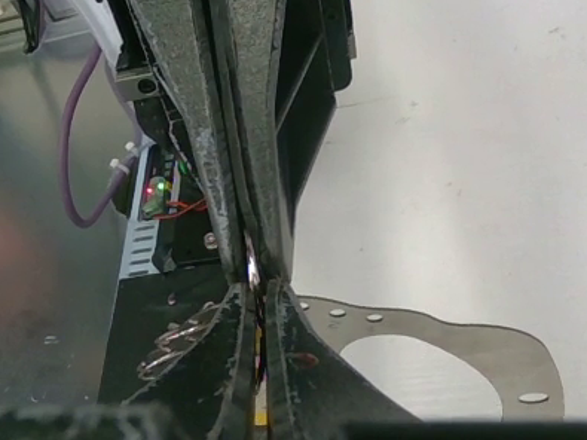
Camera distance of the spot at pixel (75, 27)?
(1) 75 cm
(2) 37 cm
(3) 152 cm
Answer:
1
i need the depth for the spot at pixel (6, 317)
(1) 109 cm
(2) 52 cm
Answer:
2
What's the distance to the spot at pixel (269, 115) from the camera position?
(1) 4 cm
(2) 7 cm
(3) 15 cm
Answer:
3
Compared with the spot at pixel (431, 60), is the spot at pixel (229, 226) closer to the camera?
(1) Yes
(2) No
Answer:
1
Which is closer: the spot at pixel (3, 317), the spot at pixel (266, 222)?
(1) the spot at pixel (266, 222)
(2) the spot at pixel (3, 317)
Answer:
1
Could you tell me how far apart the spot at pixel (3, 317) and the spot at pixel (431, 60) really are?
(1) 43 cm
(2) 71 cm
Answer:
1
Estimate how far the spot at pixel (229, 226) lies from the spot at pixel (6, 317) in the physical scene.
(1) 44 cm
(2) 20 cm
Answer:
1
